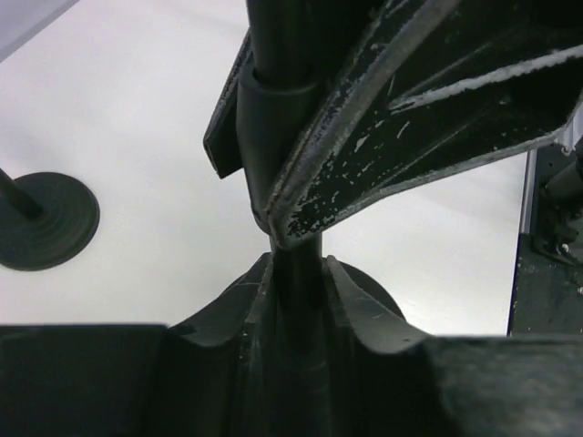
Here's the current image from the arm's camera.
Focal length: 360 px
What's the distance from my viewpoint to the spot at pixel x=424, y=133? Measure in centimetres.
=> 8.1 cm
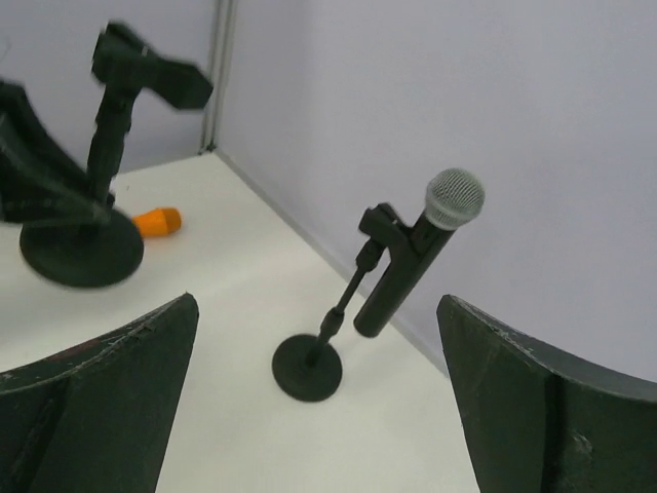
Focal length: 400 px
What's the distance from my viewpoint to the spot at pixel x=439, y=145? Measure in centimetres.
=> 59.7 cm
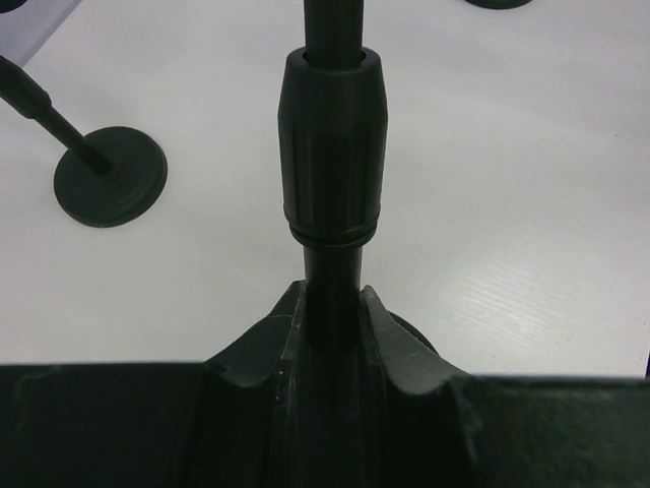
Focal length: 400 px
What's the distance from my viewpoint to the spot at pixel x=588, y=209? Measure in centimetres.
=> 36.6 cm
